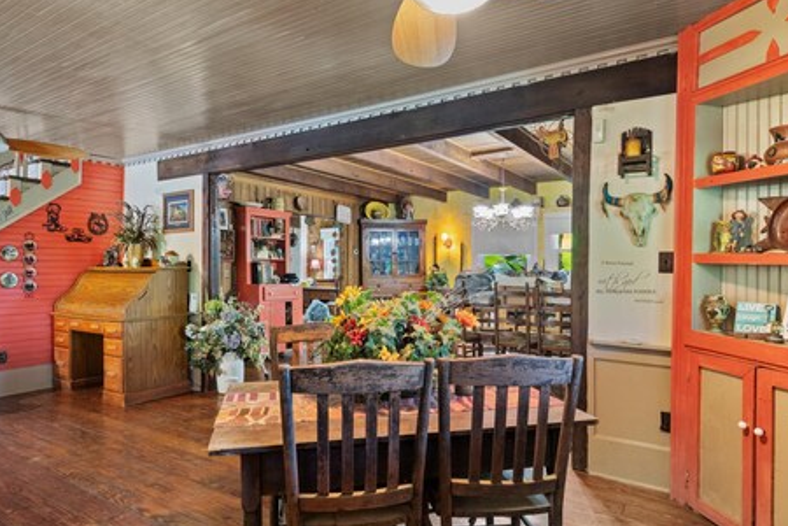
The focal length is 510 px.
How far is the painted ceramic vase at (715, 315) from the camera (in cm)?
271.7
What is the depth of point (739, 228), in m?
2.631
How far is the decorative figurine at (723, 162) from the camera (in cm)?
262.7
